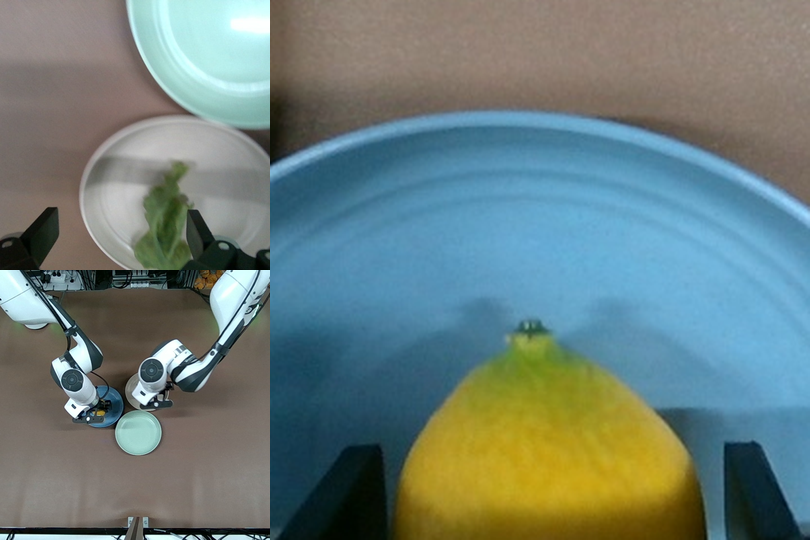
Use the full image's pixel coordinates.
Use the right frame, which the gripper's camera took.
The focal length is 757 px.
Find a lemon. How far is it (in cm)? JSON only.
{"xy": [553, 501], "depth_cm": 11.8}
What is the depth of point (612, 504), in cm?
12.0
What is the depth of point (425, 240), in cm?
15.9
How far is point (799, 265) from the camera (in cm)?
14.7
